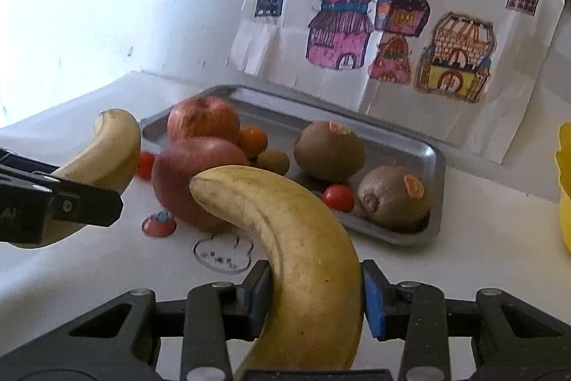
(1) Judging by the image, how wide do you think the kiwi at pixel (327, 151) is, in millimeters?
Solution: 63
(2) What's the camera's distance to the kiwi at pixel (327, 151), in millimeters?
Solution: 336
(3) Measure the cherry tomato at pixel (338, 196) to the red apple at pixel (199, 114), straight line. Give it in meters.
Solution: 0.138
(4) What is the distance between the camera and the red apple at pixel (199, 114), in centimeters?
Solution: 31.2
